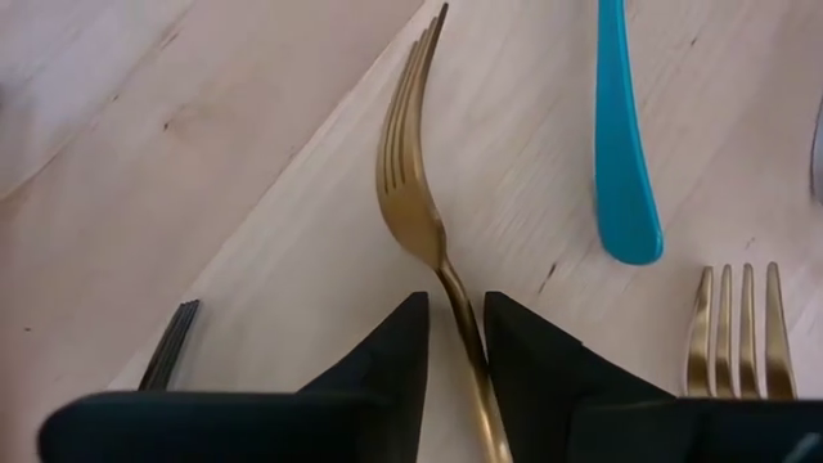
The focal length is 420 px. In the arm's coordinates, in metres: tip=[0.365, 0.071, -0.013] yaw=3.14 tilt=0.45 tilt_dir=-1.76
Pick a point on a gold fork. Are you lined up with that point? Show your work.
Gold fork: at (404, 197)
Spot straight below the gripper: (453, 308)
Error right in the picture ≈ -0.013 m
Error up in the picture ≈ 0.028 m
Picture right, in the arm's axes = (cos(yaw), sin(yaw)) = (cos(3.14), sin(3.14)) = (-1.000, 0.002)
Picture up, in the arm's axes = (-sin(yaw), cos(yaw)) = (-0.002, -1.000)
Move = error right · picture right + error up · picture up = -0.013 · (-1.000, 0.002) + 0.028 · (-0.002, -1.000) = (0.013, -0.028) m
Goal = tip + move = (0.365, 0.071) + (0.013, -0.028) = (0.378, 0.043) m
Distance to move = √(0.013² + (-0.028)²) = 0.031 m
Lined up (within 0.02 m)? 0.031 ≥ 0.02, so no
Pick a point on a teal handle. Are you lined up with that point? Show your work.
Teal handle: at (626, 211)
Spot straight below the gripper: (453, 308)
Error right in the picture ≈ 0.043 m
Error up in the picture ≈ 0.024 m
Picture right, in the arm's axes = (cos(yaw), sin(yaw)) = (cos(3.14), sin(3.14)) = (-1.000, 0.002)
Picture up, in the arm's axes = (-sin(yaw), cos(yaw)) = (-0.002, -1.000)
Move = error right · picture right + error up · picture up = 0.043 · (-1.000, 0.002) + 0.024 · (-0.002, -1.000) = (-0.043, -0.024) m
Goal = tip + move = (0.365, 0.071) + (-0.043, -0.024) = (0.322, 0.047) m
Distance to move = √((-0.043)² + (-0.024)²) = 0.049 m
Lined up (within 0.02 m)? 0.049 ≥ 0.02, so no
